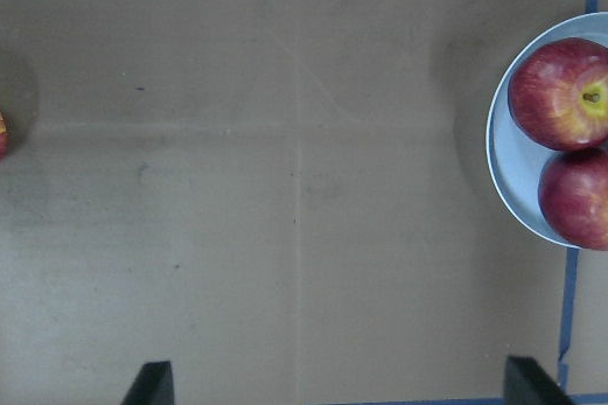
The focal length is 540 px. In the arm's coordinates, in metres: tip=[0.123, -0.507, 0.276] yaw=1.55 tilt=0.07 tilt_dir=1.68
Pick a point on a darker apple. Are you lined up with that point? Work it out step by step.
Darker apple: at (600, 194)
Where the gripper would land: (288, 218)
Offset right in the image ≈ 0.215 m
Offset up in the image ≈ 0.021 m
Image right, in the arm's axes = (cos(yaw), sin(yaw)) = (cos(1.55), sin(1.55)) = (0.021, 1.000)
Image up, in the arm's axes = (-sin(yaw), cos(yaw)) = (-1.000, 0.021)
Move = offset right × image right + offset up × image up = 0.215 × (0.021, 1.000) + 0.021 × (-1.000, 0.021) = (-0.016, 0.215) m
Goal = tip + move = (0.123, -0.507) + (-0.016, 0.215) = (0.107, -0.292) m
Distance to move = √((-0.016)² + 0.215²) = 0.216 m
Lined up (within 0.02 m)? 0.216 ≥ 0.02, so no
